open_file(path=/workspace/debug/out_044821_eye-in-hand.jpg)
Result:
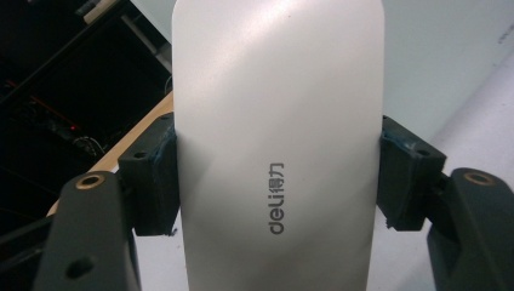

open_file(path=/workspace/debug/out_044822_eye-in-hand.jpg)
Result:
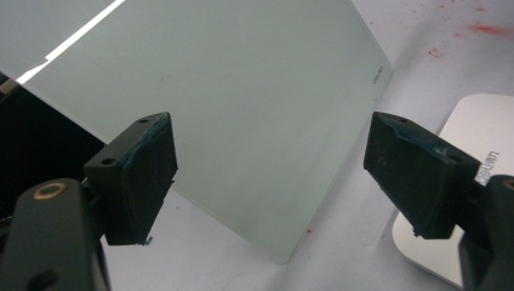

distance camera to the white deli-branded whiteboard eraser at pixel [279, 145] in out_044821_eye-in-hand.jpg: 9.0 cm.
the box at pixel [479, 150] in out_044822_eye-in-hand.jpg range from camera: 16.9 cm.
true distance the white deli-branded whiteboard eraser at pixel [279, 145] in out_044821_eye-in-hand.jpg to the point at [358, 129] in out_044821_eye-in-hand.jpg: 2.8 cm.
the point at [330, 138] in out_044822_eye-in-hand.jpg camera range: 21.6 cm.
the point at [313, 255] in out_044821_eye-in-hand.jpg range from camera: 9.5 cm.
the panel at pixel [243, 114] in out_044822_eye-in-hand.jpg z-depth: 17.6 cm.
